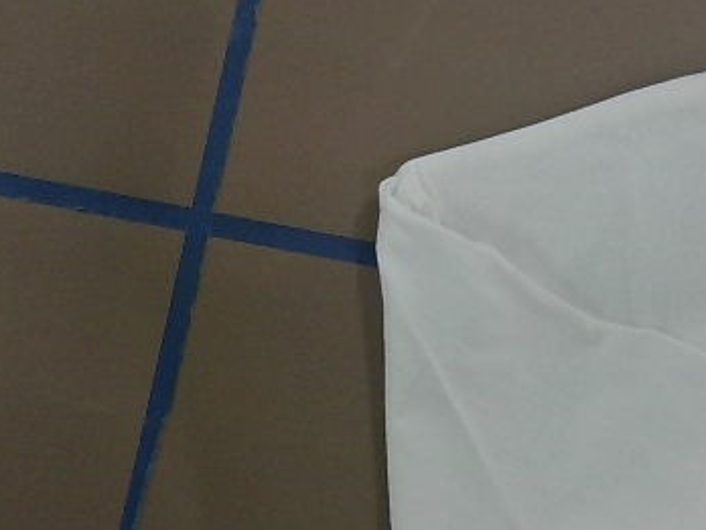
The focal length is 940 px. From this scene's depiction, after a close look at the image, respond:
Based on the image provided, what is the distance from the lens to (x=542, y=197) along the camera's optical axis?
387mm

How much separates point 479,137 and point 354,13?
7.5 cm

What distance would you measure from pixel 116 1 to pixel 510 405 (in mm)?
234

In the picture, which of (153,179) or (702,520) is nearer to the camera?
(702,520)

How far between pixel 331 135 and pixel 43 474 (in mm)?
178

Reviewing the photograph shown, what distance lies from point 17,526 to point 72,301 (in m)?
0.091

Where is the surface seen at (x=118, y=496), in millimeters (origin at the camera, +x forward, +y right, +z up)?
(368, -92, -91)

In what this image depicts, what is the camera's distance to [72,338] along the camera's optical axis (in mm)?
380

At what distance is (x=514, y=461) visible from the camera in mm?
367

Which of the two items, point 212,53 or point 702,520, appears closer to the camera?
point 702,520

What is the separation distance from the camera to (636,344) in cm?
37.5

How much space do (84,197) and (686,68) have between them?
0.839 feet

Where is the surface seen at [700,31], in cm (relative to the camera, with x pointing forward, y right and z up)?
(40.0, 14.7, 9.8)

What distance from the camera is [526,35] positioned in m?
0.400

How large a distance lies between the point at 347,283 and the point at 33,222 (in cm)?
13.0

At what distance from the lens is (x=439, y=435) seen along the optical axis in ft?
1.212

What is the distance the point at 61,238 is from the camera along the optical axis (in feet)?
1.270

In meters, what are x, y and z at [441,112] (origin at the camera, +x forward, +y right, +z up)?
(0.395, 0.037, 0.063)

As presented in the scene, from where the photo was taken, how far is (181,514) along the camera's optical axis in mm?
367

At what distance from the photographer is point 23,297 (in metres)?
0.383
